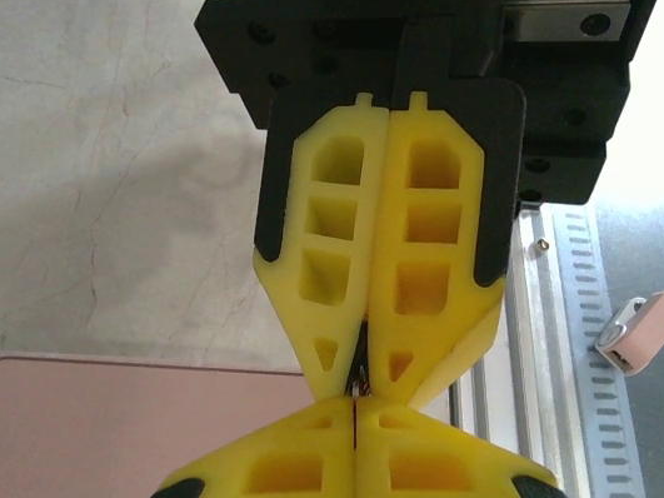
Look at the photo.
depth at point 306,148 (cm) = 10
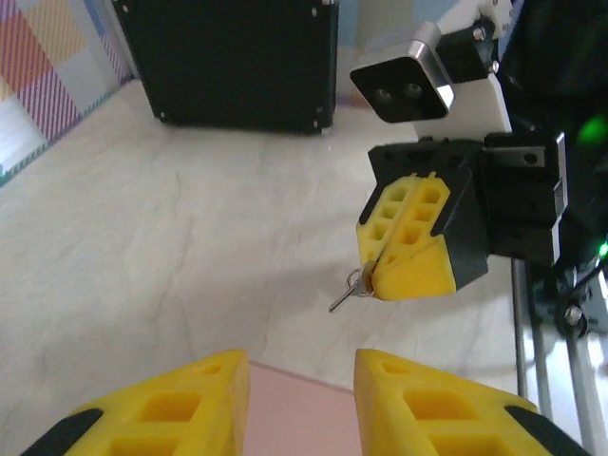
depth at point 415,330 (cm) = 37
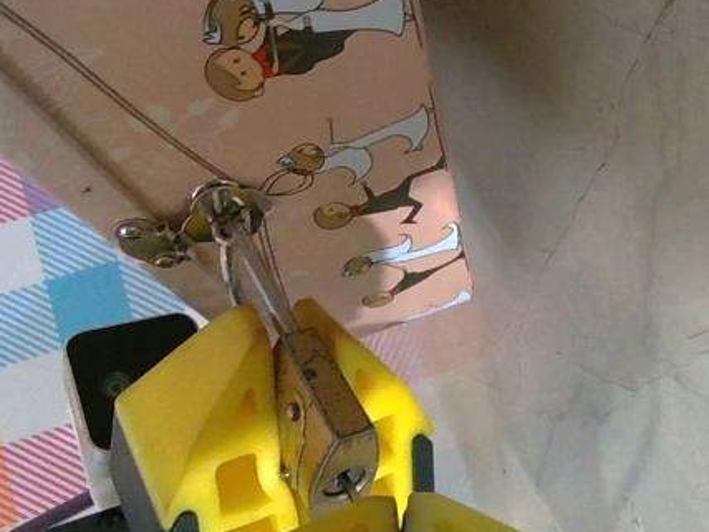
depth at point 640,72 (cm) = 14
